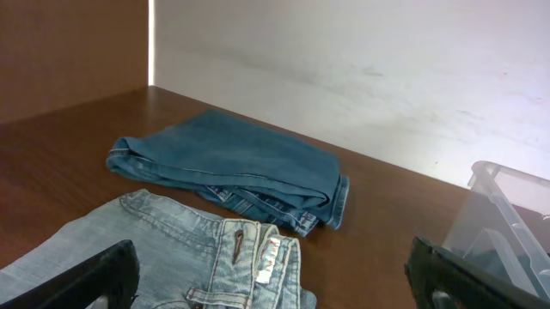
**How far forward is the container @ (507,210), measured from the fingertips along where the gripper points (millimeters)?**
133 mm

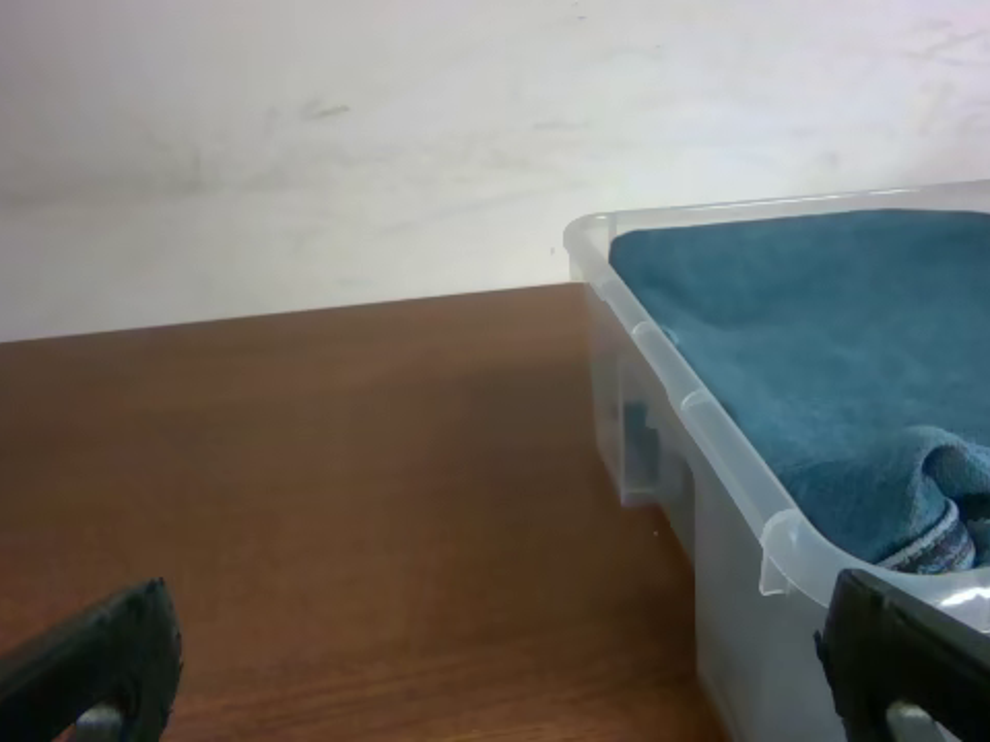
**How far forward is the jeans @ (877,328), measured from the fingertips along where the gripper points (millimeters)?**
192 mm

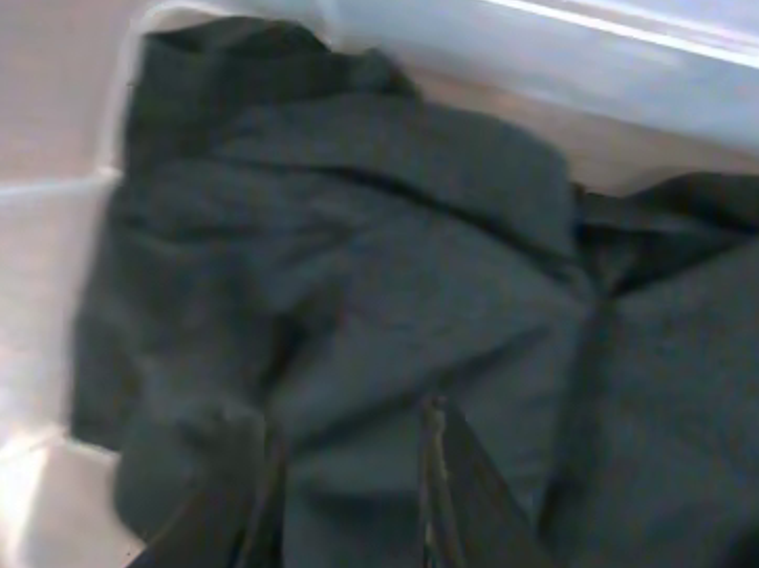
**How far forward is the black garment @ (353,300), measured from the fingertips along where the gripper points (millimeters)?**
87 mm

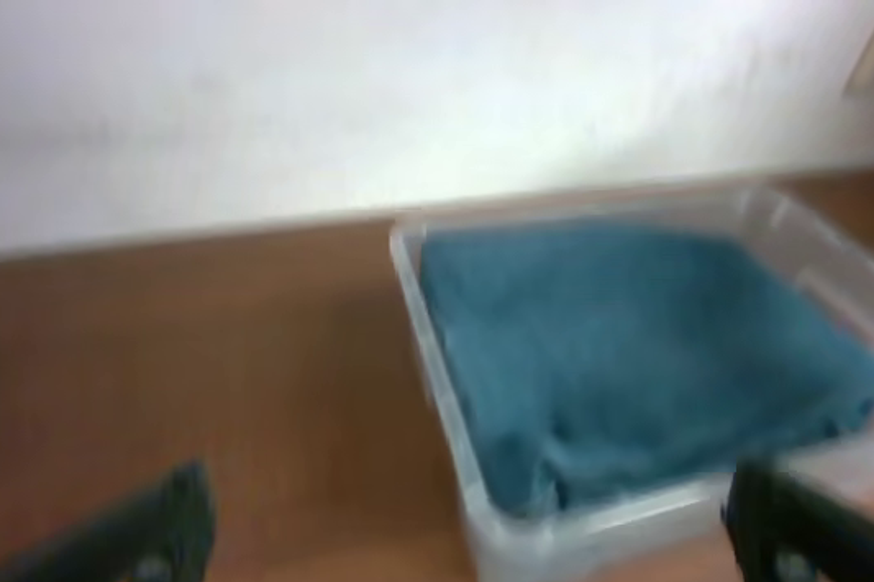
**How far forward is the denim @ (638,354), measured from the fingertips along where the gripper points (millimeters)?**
236 mm

